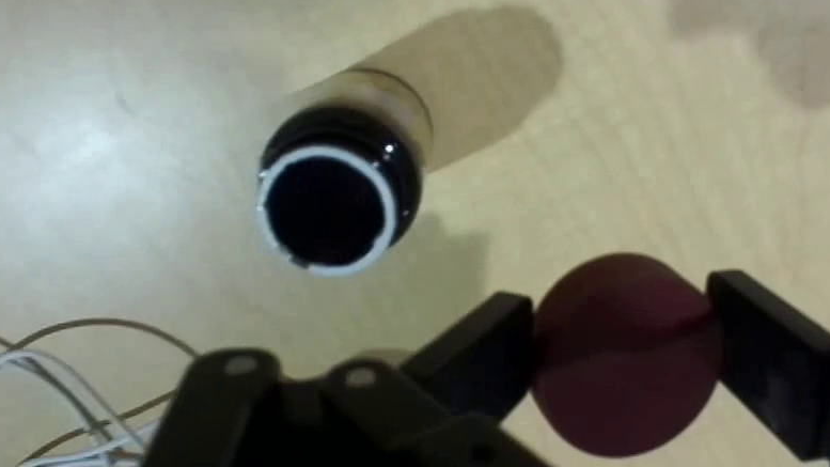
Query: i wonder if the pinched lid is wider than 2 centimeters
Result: yes
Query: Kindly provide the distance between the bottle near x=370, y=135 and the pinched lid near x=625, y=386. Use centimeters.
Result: 9.9 centimeters
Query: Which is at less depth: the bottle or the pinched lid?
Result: the pinched lid
